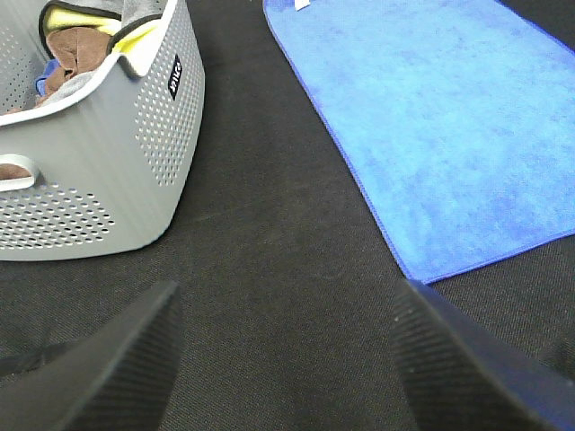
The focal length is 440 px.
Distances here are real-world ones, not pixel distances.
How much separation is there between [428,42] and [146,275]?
49.0cm

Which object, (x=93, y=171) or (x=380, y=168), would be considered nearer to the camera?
(x=93, y=171)

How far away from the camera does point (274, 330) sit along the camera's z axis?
37.7 cm

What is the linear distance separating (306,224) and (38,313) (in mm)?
267

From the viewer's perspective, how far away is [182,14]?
513 mm

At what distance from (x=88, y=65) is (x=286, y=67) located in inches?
10.22

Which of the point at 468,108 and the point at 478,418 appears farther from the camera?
the point at 468,108

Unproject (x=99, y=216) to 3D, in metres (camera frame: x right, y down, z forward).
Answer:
(-0.165, 0.019, 0.395)

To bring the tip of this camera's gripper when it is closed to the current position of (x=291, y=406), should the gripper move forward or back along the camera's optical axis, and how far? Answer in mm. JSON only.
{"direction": "forward", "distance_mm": 215}

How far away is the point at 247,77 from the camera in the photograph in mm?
633

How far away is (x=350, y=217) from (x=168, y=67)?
0.240m

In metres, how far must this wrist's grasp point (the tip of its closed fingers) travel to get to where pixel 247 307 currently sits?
0.284

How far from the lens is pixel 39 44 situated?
0.604 m

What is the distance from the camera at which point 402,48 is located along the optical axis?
63.1 centimetres

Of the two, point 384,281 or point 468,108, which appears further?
point 468,108

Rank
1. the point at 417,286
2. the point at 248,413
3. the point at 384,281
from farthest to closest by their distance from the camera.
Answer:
the point at 384,281, the point at 248,413, the point at 417,286

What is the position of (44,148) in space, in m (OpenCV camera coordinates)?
(-0.177, -0.035, 0.329)

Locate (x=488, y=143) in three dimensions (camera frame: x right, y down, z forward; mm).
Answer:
(222, -58, 490)

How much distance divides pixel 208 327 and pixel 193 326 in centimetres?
1.4

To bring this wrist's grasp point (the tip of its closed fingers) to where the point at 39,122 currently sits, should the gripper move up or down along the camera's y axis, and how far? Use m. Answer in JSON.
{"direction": "up", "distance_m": 0.082}

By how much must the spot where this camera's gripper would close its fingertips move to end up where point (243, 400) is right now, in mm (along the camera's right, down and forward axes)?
(-32, 125, 222)

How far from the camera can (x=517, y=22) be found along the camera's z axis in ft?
2.081

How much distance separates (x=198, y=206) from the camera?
48.2 cm

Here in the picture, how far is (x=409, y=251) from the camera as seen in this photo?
412 mm

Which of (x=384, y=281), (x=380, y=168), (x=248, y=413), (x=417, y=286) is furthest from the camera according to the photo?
(x=380, y=168)

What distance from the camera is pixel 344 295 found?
15.37 inches

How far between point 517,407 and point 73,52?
61.3 centimetres
